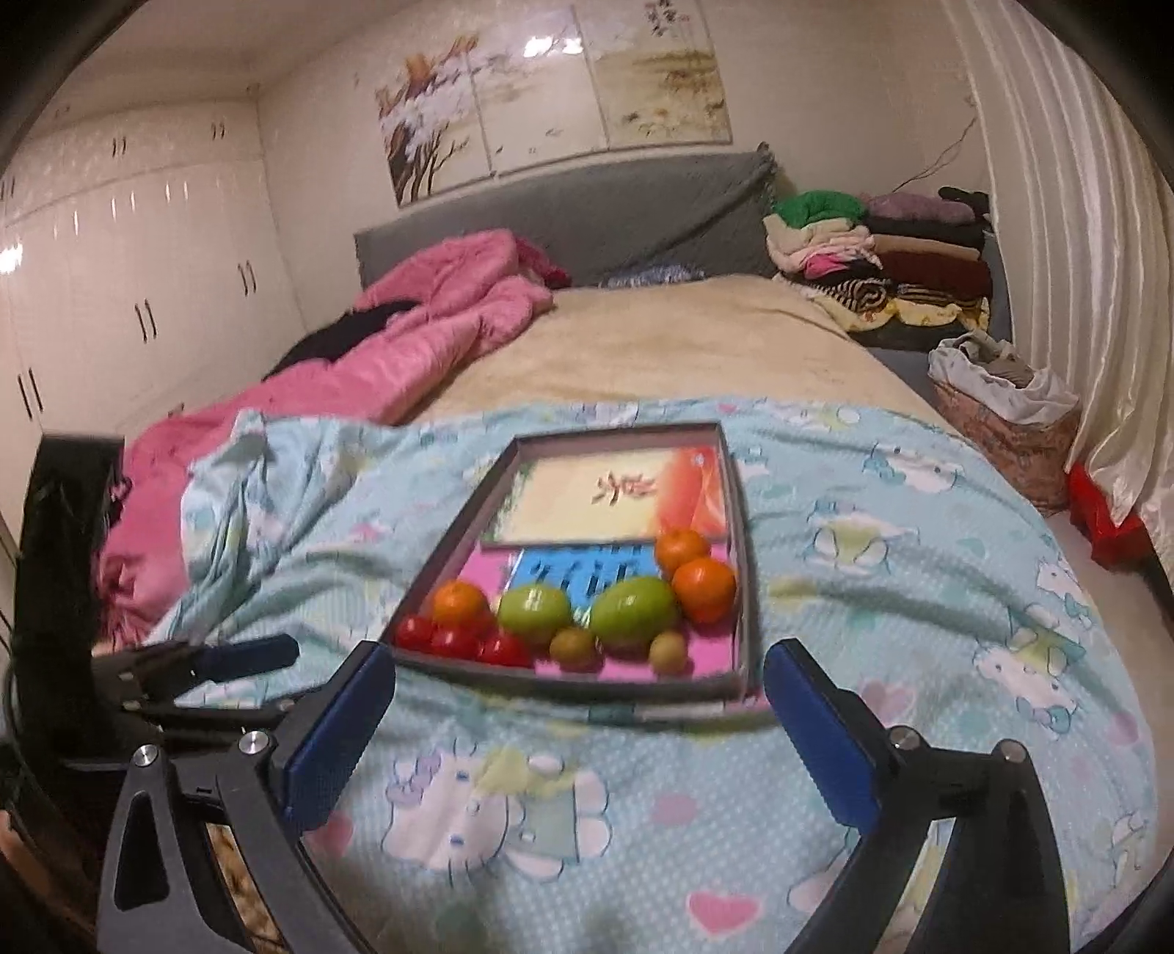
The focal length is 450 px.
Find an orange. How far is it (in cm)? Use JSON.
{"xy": [703, 584], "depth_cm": 25.3}
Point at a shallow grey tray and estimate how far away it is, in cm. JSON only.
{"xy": [569, 687], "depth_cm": 22.6}
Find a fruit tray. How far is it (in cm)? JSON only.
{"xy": [572, 511], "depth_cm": 38.5}
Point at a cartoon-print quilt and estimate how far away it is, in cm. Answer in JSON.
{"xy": [486, 823], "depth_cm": 18.9}
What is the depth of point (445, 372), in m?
0.866
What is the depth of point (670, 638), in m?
0.239
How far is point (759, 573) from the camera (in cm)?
29.2
